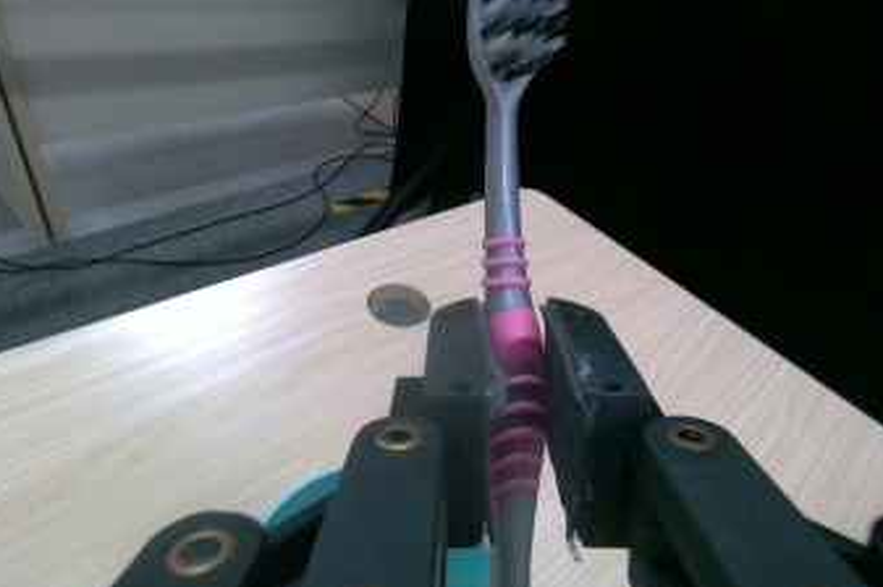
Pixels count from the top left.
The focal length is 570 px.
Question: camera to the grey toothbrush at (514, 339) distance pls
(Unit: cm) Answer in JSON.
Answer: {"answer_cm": 10.3}

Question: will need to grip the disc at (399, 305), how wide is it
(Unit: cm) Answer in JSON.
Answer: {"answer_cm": 4.7}

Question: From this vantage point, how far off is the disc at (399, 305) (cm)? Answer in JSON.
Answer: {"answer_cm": 44.5}

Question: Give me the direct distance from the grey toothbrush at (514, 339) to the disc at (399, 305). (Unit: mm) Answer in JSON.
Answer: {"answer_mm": 347}

